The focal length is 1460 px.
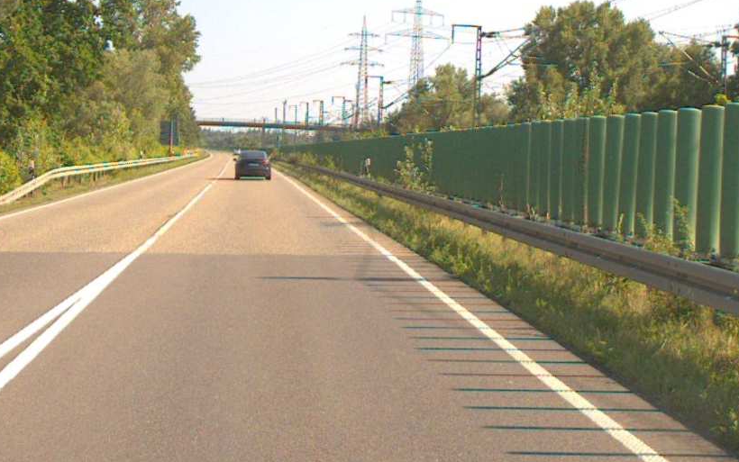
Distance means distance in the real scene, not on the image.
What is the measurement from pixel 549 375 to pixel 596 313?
2.36 meters

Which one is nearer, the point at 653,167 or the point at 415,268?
the point at 653,167

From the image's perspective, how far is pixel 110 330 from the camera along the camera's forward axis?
481 inches

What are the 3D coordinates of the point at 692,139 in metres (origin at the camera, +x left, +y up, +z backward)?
(-2.88, 0.79, -13.14)

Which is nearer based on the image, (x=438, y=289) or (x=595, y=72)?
(x=438, y=289)

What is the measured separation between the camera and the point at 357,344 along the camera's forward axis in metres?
11.7

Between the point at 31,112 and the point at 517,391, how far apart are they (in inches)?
1918

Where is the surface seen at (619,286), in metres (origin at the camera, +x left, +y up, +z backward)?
(-2.50, -0.53, -14.80)

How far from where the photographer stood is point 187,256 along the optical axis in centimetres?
2031

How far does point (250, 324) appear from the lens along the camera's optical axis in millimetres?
12733

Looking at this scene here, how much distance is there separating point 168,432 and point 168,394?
1173mm

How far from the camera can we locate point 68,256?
20.3m

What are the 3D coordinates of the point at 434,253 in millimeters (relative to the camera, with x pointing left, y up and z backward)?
(-911, -299, -20450)

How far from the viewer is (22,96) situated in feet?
197

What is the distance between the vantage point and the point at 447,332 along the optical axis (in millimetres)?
12685

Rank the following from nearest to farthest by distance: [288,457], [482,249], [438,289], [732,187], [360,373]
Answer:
[288,457] < [360,373] < [732,187] < [438,289] < [482,249]

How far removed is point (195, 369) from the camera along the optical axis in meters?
10.2

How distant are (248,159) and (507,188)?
168 feet

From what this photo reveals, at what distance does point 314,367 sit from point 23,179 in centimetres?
3836

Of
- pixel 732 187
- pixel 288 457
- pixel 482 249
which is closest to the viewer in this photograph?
pixel 288 457

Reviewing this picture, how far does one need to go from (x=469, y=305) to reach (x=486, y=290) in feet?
5.61

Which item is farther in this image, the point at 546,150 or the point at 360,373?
the point at 546,150

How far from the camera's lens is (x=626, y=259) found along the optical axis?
13873 millimetres
